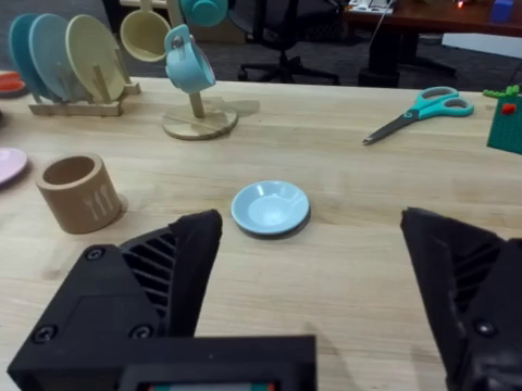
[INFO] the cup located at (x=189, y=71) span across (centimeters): 4.7
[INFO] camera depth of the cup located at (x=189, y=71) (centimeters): 44.4
